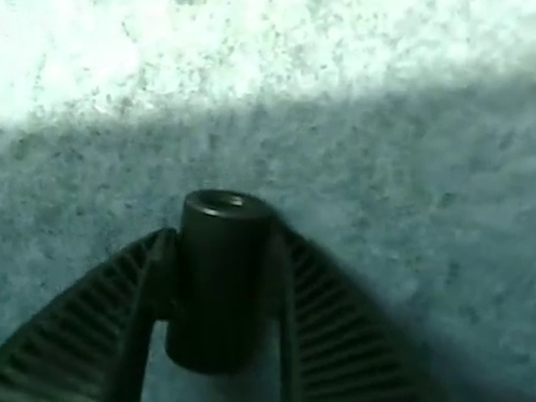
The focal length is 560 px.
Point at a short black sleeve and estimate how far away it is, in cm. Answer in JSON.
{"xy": [220, 296], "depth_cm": 11.4}
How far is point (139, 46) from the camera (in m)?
0.13
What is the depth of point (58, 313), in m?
0.09
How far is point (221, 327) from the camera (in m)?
0.12
